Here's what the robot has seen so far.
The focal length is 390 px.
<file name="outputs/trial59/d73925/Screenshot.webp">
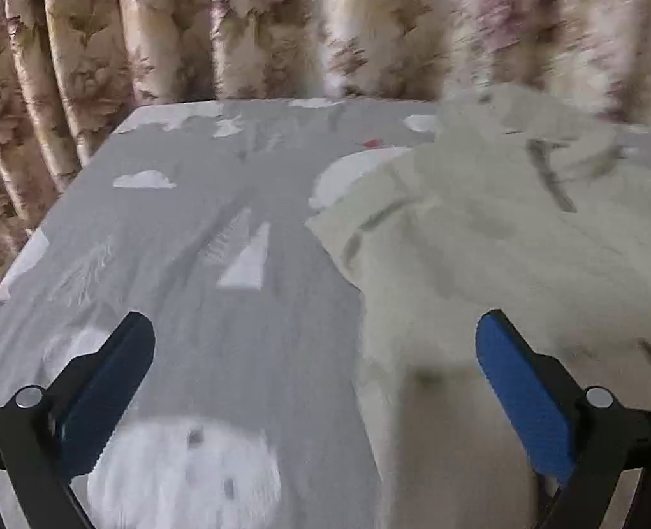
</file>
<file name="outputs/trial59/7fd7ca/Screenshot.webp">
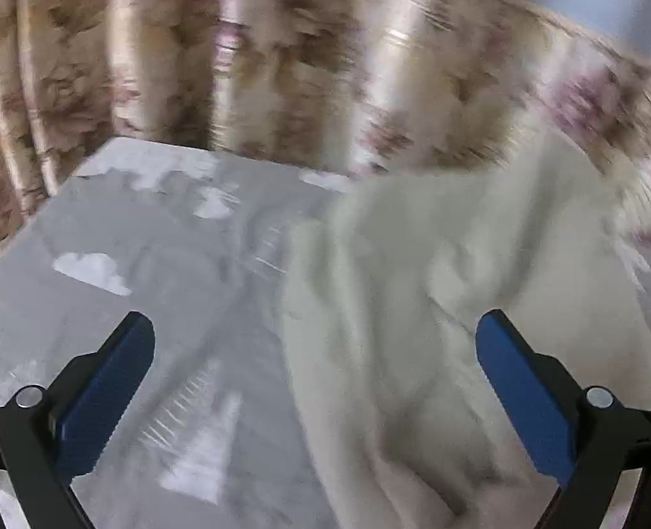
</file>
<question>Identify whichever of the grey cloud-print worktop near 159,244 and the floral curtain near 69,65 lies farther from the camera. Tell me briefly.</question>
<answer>That's the floral curtain.</answer>
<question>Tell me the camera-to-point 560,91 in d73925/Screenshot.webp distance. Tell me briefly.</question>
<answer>Maybe 61.9 cm.</answer>
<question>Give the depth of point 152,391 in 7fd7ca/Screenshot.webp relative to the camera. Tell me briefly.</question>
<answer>Around 23.9 cm.</answer>
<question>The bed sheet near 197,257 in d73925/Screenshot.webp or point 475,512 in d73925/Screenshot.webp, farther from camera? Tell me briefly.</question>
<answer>The bed sheet near 197,257 in d73925/Screenshot.webp, it's more distant.</answer>
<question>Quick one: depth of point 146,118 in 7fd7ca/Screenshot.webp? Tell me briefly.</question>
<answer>43.1 cm, roughly.</answer>
